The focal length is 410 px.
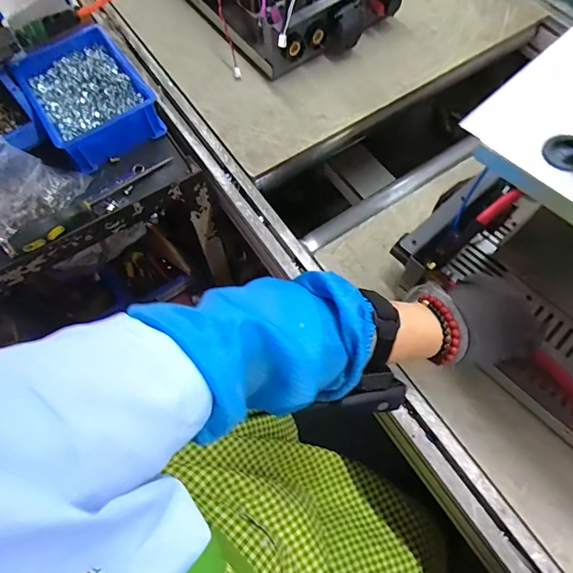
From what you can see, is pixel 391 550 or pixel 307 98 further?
pixel 307 98

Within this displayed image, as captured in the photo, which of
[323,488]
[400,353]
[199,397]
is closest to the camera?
[199,397]

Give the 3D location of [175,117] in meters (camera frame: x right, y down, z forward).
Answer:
(-0.173, -0.261, 0.643)

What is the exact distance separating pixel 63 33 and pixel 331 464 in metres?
0.750

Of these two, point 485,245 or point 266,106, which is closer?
point 485,245

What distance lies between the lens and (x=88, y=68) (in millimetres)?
607

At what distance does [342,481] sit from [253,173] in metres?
0.473

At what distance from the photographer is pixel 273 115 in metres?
0.645

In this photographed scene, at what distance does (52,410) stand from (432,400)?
0.390 metres

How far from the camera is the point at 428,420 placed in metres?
0.456

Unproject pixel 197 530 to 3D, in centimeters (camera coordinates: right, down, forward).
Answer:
(-5.4, 14.7, 24.5)

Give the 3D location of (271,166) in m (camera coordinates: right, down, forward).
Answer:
(-0.022, -0.174, 0.605)

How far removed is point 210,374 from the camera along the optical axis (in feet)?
0.857

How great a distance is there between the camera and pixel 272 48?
62.1 centimetres

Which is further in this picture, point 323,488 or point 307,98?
point 307,98

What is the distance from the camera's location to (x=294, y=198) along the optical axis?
34.34 inches

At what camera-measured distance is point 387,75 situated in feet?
2.196

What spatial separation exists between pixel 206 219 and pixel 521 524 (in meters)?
0.570

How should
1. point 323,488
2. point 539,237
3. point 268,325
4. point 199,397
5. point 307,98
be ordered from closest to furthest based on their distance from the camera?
1. point 199,397
2. point 268,325
3. point 539,237
4. point 323,488
5. point 307,98

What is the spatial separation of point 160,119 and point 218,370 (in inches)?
18.55

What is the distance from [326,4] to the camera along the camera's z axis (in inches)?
23.94

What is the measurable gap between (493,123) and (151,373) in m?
0.279

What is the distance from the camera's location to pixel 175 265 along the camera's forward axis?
956 millimetres
